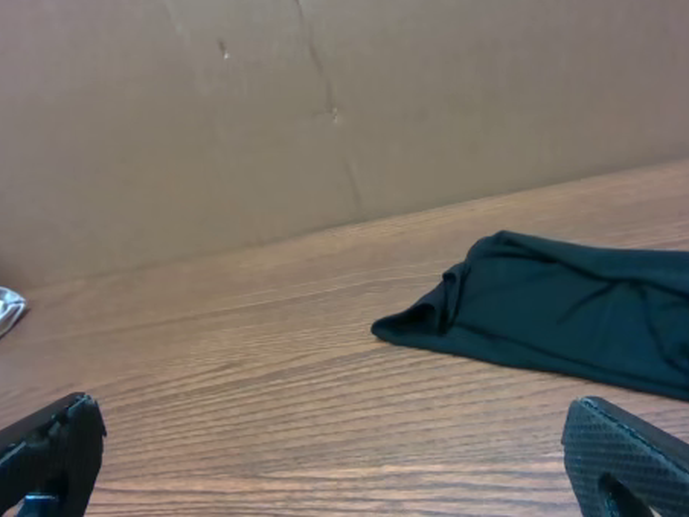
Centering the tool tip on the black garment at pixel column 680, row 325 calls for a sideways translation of 8.6 inches right.
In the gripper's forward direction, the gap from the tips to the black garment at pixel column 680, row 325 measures 7.4 inches.
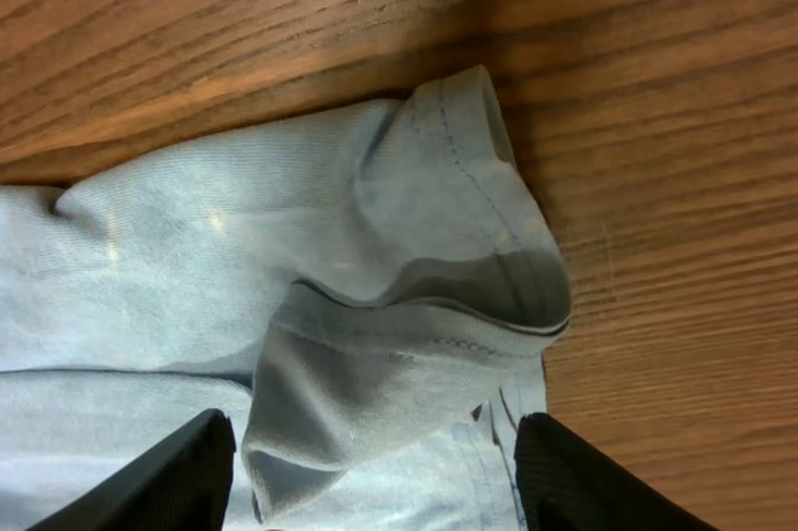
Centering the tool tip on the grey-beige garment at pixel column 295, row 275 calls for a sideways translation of 1.0 inches left.
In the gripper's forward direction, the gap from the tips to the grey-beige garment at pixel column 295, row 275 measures 2.6 inches.
